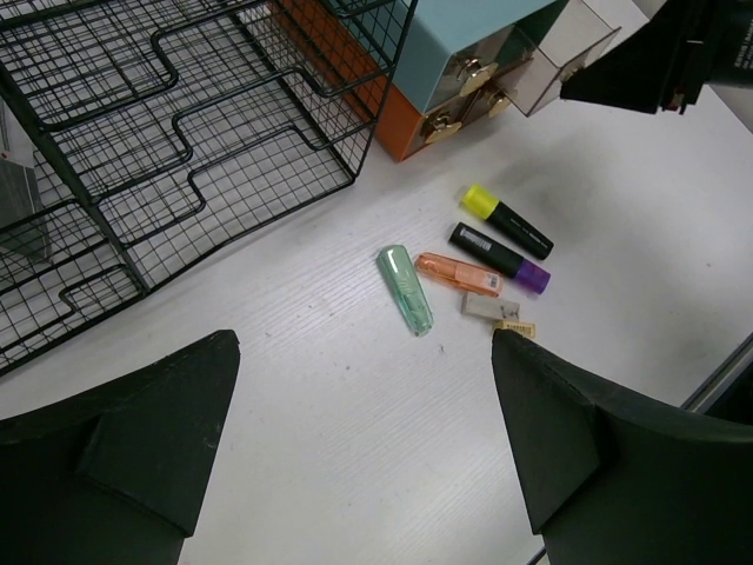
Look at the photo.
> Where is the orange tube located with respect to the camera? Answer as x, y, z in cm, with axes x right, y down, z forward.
7.7, -1.2, 43.4
